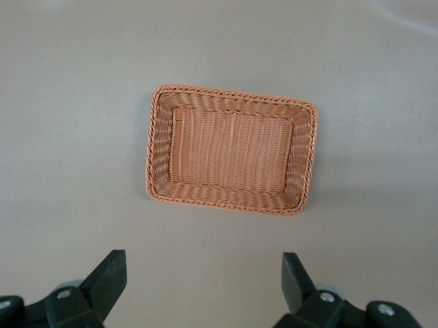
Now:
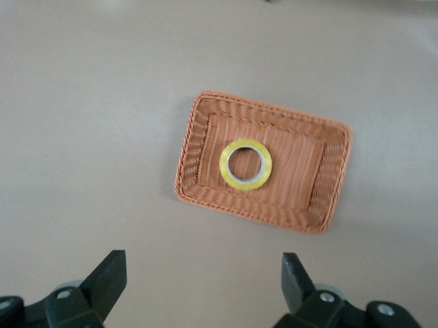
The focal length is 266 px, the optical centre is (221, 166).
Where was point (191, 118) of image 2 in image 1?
[152, 115]
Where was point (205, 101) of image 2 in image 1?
[165, 95]
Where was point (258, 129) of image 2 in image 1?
[224, 117]
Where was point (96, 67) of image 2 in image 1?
[46, 74]
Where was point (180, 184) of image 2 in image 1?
[151, 184]
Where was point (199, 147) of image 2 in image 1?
[167, 144]
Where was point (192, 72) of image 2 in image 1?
[149, 67]
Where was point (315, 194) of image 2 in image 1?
[289, 175]
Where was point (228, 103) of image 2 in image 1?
[189, 95]
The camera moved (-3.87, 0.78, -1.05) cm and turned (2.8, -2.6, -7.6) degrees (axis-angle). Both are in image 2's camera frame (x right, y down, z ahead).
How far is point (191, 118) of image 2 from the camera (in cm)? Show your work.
In image 1: (152, 115)
Lens distortion: small
With the camera's turn undone = (152, 115) rotated by (-2.8, 2.6, 7.6) degrees = (172, 121)
Disparity in x = 172 - 191 = -19 px
Pixels from centre = 172 - 221 = -49 px
Depth = (focal length * move right - pixels from centre * move ahead) / disparity = (266 * (-3.87) - (-49) * (-1.05)) / (-19) = (-1029.42 - 51.45) / (-19) = -1080.87 / (-19) = 56.9 cm
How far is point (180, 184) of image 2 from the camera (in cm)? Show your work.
In image 1: (151, 184)
Lens distortion: small
With the camera's turn undone = (151, 184) rotated by (-2.8, 2.6, 7.6) degrees = (161, 188)
Disparity in x = 161 - 180 = -19 px
Pixels from centre = 161 - 221 = -60 px
Depth = (focal length * move right - pixels from centre * move ahead) / disparity = (266 * (-3.87) - (-60) * (-1.05)) / (-19) = (-1029.42 - 63) / (-19) = -1092.42 / (-19) = 57.5 cm
